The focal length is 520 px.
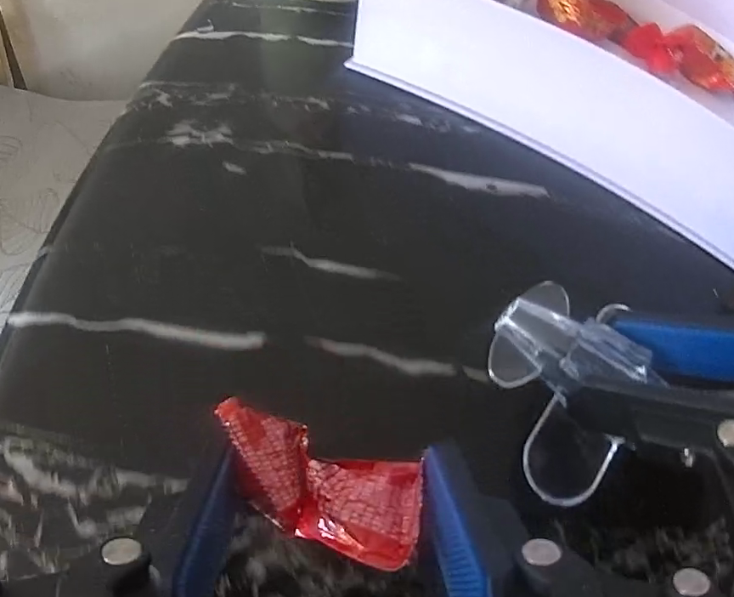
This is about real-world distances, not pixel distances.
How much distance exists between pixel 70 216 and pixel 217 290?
0.072 metres

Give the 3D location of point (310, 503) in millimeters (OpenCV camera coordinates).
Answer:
(-12, 45, 109)

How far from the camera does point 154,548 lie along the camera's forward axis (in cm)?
7.4

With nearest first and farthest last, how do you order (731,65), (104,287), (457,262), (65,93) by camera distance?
(104,287), (457,262), (731,65), (65,93)

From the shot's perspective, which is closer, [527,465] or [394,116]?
[527,465]

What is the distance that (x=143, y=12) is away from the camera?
0.617m

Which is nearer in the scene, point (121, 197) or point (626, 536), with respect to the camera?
point (626, 536)

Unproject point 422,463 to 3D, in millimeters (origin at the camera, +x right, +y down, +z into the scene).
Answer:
(13, 38, 115)

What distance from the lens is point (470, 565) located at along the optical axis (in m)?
0.079

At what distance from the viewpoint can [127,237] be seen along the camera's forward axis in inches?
6.73

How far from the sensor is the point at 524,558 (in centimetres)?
7.5

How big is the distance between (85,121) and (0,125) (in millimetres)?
139

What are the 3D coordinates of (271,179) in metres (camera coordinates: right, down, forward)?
(-0.036, -0.046, 0.193)

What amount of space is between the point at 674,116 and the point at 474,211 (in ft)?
0.307

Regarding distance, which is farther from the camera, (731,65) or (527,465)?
(731,65)

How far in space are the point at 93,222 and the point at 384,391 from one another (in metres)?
0.122

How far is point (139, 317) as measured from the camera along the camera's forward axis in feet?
0.505

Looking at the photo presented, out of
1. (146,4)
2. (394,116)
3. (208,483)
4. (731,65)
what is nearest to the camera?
(208,483)

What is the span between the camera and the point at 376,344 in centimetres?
15.8

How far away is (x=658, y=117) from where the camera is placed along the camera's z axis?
0.582 feet

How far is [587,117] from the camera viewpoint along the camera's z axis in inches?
7.74

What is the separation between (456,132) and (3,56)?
81.3 centimetres

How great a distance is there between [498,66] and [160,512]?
0.672ft
